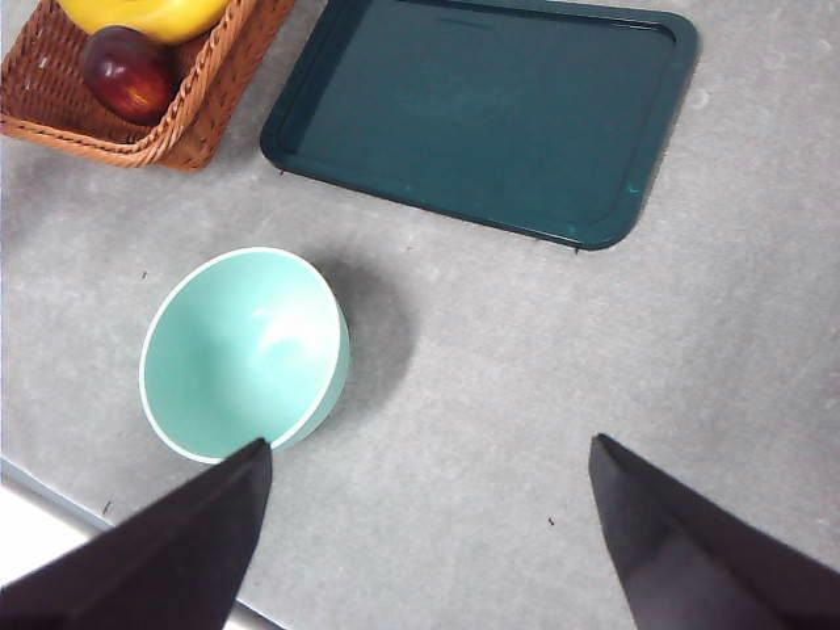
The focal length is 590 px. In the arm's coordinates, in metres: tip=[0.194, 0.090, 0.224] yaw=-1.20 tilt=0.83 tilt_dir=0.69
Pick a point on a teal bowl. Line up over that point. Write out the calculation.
Teal bowl: at (243, 352)
Where the gripper would land: (554, 523)
Error right in the picture ≈ -0.185 m
Error up in the picture ≈ 0.103 m
Picture right, in the arm's axes = (cos(yaw), sin(yaw)) = (cos(-1.20), sin(-1.20)) = (0.362, -0.932)
Picture up, in the arm's axes = (-sin(yaw), cos(yaw)) = (0.932, 0.362)
Move = error right × picture right + error up × picture up = -0.185 × (0.362, -0.932) + 0.103 × (0.932, 0.362) = (0.029, 0.210) m
Goal = tip + move = (0.194, 0.090) + (0.029, 0.210) = (0.223, 0.300) m
Length of the move = √(0.029² + 0.210²) = 0.212 m
Lined up before the move (within 0.02 m)? 0.212 ≥ 0.02, so no
